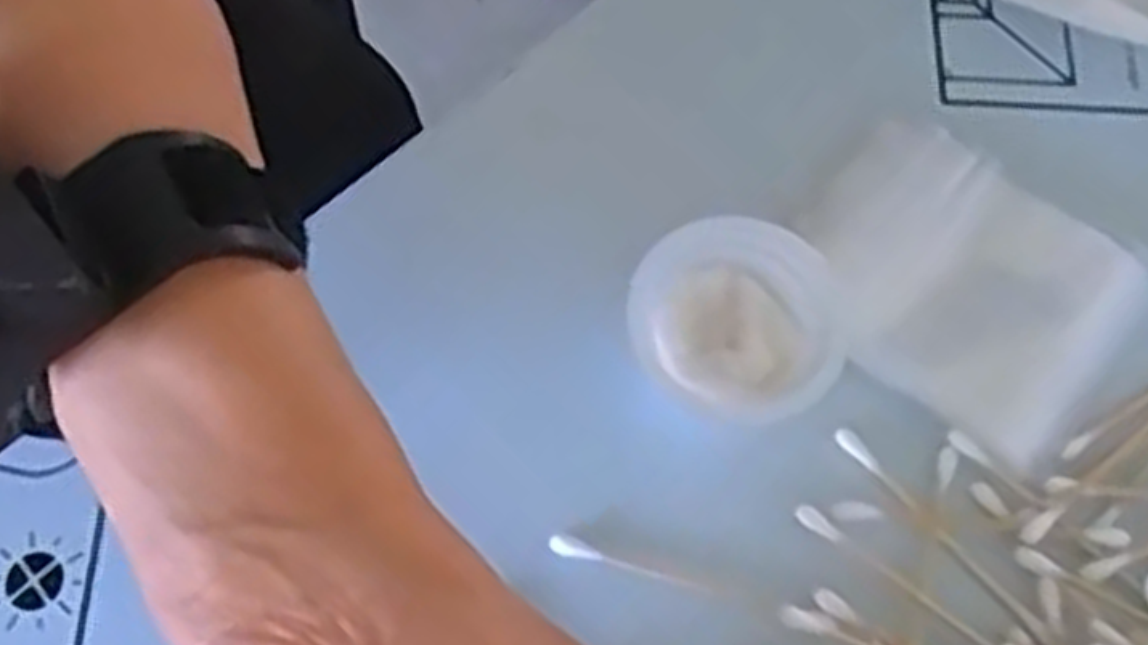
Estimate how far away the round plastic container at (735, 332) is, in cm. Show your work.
Endpoints: (626, 319), (838, 320)
True size ≈ 5.4 cm
Apparent size = √((838 − 626)² + (320 − 319)²) = 212 px
Focal length ≈ 1280 px
Distance = focal length × true size / apparent size = 1280 × 5.4 / 212 = 32.6 cm
